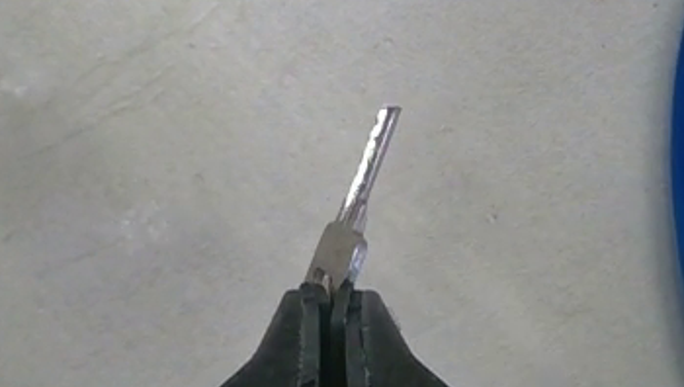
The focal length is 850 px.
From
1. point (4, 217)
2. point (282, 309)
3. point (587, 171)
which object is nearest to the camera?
point (282, 309)

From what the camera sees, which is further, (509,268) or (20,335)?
(20,335)

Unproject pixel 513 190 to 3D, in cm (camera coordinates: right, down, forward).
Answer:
(4.5, -0.1, 22.3)

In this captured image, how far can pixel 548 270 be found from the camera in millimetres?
224

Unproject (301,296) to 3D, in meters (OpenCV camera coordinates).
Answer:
(-0.006, 0.016, 0.135)

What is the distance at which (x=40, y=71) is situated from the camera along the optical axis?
0.239 metres

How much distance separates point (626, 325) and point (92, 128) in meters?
0.154

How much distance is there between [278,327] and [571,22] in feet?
0.440

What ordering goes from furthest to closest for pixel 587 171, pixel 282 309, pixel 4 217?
pixel 4 217
pixel 587 171
pixel 282 309

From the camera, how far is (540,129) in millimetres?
220

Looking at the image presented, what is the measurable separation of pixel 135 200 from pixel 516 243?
0.105 meters

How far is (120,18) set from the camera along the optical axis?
234mm

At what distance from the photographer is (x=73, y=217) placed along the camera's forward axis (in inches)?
9.51

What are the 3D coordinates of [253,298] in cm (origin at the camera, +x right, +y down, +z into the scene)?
(-2.4, 2.8, 23.6)

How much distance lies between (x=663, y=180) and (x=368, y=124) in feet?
0.255

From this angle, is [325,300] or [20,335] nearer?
[325,300]

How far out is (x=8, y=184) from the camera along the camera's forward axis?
243 millimetres

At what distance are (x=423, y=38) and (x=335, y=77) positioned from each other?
26 mm

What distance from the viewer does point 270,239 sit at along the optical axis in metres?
0.234

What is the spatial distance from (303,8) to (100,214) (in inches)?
3.20

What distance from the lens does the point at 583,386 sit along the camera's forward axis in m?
0.225

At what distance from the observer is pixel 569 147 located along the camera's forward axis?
22.0 cm

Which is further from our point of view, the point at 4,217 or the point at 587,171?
the point at 4,217
